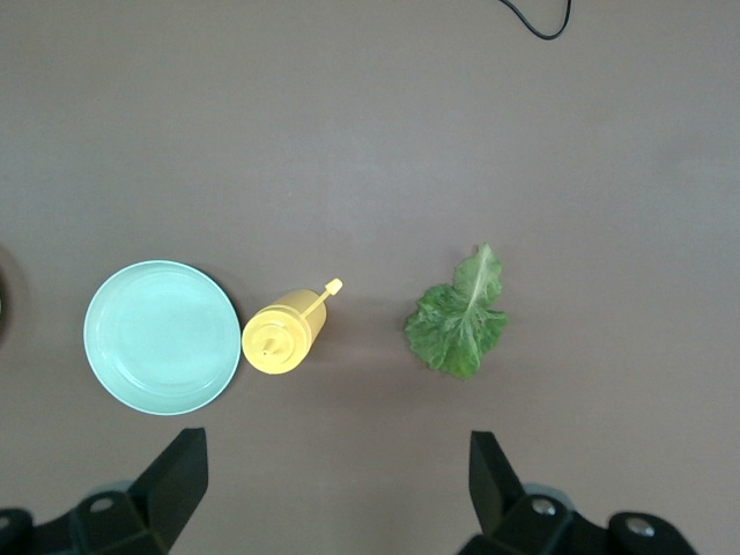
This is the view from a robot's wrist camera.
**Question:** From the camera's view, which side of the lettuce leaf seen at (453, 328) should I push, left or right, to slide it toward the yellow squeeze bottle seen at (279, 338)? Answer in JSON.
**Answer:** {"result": "right"}

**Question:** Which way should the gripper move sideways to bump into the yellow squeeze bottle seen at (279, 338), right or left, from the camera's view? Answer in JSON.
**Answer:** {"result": "left"}

